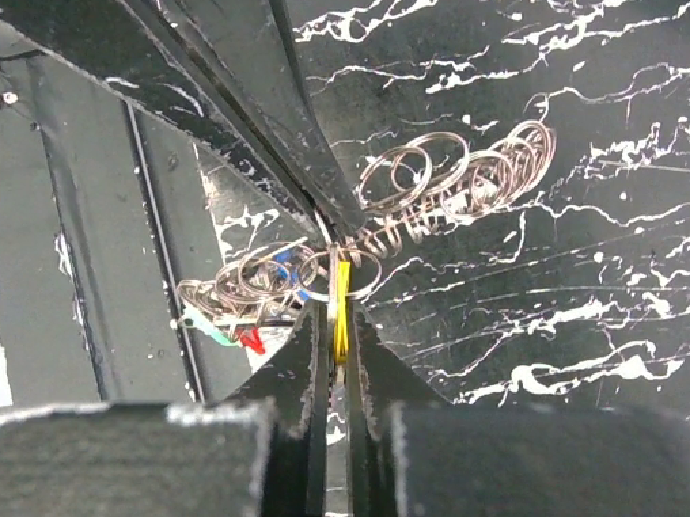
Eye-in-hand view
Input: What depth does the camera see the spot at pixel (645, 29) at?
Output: It's roughly 15.5 inches from the lens.
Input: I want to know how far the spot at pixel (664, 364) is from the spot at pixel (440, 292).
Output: It comes to 6.5 inches.
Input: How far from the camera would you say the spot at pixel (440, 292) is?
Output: It's about 14.7 inches away.
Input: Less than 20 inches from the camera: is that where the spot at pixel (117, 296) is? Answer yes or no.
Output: yes
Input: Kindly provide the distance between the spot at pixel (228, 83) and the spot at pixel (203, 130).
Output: Just about 0.4 inches.
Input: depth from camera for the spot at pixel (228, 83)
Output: 3.7 inches from the camera.
